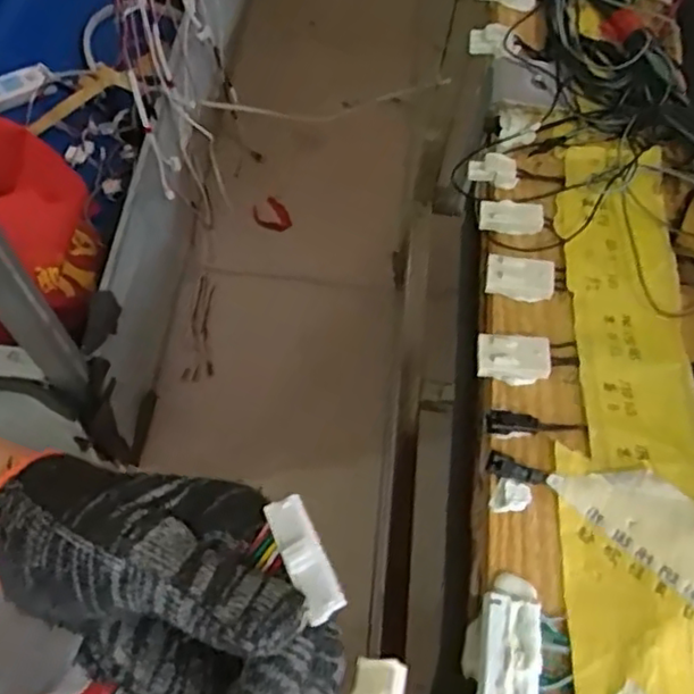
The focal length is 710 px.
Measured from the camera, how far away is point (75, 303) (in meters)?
0.927

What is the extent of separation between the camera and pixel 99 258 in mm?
1010

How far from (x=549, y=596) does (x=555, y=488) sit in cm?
3.7

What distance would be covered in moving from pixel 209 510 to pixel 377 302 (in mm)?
974

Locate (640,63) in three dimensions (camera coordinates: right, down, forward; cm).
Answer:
(14.7, -14.2, 34.8)

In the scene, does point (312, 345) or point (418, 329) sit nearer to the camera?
point (418, 329)

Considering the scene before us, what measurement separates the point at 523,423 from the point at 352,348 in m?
0.957

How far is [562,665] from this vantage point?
23.4cm

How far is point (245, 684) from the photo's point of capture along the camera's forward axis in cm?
20.2

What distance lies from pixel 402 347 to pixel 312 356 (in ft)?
0.770

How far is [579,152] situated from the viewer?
33.3 centimetres

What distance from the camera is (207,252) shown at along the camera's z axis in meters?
1.223

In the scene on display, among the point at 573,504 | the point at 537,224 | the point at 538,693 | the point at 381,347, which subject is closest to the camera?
the point at 538,693

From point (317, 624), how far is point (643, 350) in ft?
0.556

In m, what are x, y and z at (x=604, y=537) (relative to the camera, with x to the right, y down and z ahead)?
(0.091, 0.067, 0.253)

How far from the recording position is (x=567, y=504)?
0.257 m

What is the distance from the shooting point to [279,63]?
2.023 meters

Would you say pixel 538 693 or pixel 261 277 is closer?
pixel 538 693

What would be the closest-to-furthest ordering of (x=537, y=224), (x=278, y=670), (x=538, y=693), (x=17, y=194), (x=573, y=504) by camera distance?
(x=278, y=670) < (x=538, y=693) < (x=573, y=504) < (x=537, y=224) < (x=17, y=194)

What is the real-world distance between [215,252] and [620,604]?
42.31 inches

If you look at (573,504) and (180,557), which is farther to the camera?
(573,504)

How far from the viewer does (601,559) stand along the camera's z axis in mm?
251

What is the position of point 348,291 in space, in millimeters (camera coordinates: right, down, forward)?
(2, -96, 1213)
